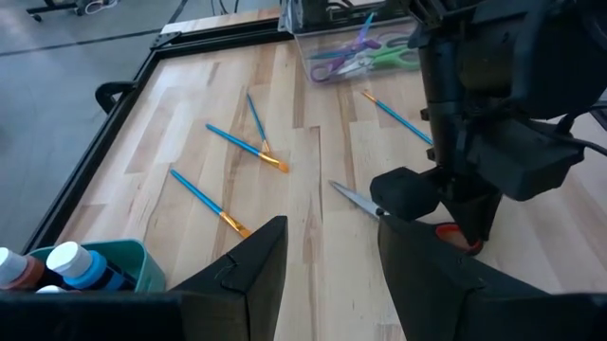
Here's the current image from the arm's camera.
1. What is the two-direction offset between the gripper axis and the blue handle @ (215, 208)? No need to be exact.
Move 13 centimeters left and 12 centimeters down.
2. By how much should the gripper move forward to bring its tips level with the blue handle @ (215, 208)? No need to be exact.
26 centimeters ahead.
